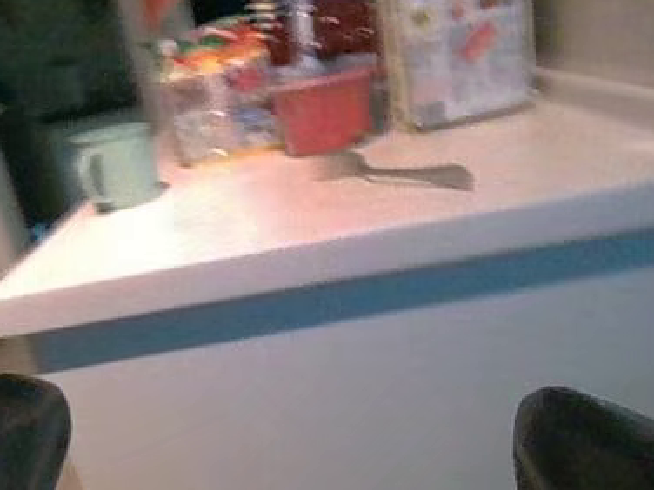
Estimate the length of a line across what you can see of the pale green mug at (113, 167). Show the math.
Physical span ≈ 8.3 cm
Edge pixels: (79, 175), (153, 158)
Span in pixels = √((153 − 79)² + (175 − 158)²) = 76 px
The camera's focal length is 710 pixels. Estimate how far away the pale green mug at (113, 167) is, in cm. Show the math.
Distance from the camera = focal length × physical span / span in pixels = 710 × 8.3 / 76 = 77.5 cm
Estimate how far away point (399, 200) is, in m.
0.56
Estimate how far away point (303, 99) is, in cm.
76.9
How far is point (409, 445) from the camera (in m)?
0.60
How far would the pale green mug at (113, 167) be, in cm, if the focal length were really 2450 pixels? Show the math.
Distance from the camera = focal length × physical span / span in pixels = 2450 × 8.3 / 76 = 267.6 cm
